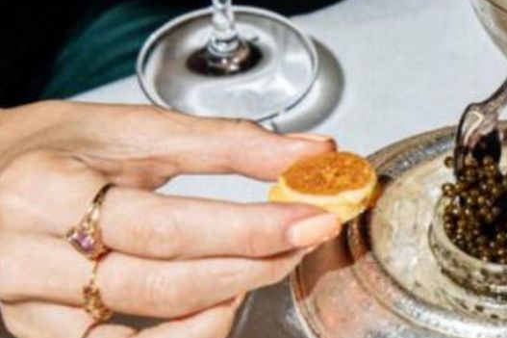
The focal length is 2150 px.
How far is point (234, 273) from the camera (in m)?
0.66
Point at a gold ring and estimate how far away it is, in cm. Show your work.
Pixel: (90, 228)
Opposite edges: (84, 256), (104, 184)
Size in the image = sqrt((104 - 84)**2 + (256 - 184)**2) = 75 px
Actual size ~ 2.4 cm
Distance from the camera = focal length * actual size / size in the image = 2150 * 2.4 / 75 = 68.8 cm
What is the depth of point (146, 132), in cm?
72.8
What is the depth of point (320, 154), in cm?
69.1
